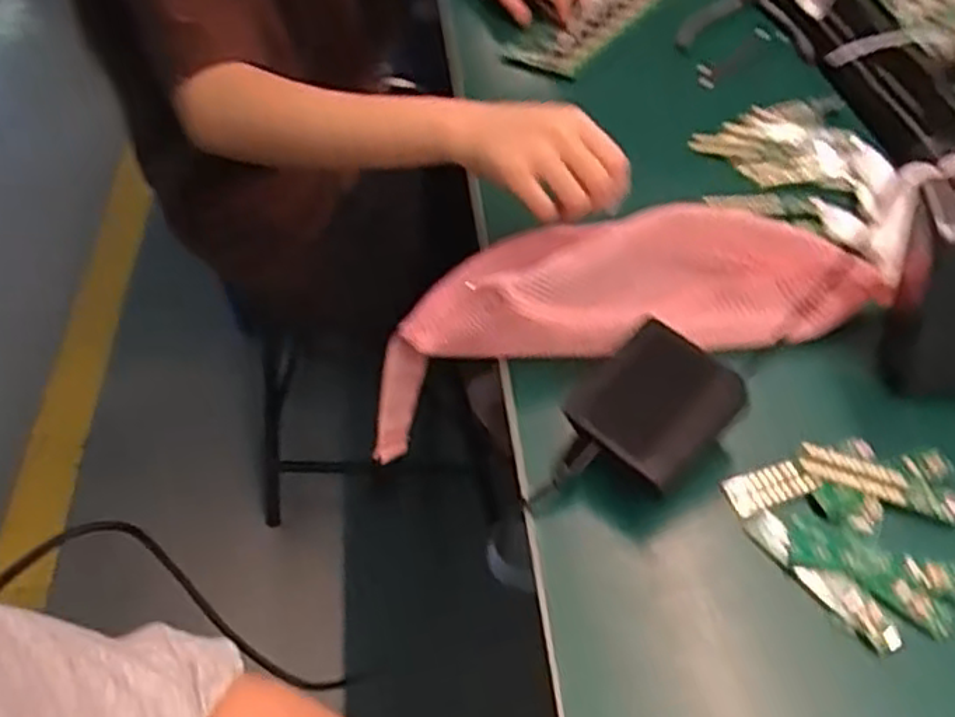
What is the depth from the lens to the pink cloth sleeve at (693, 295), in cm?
56.6
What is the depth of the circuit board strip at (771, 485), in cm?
46.4
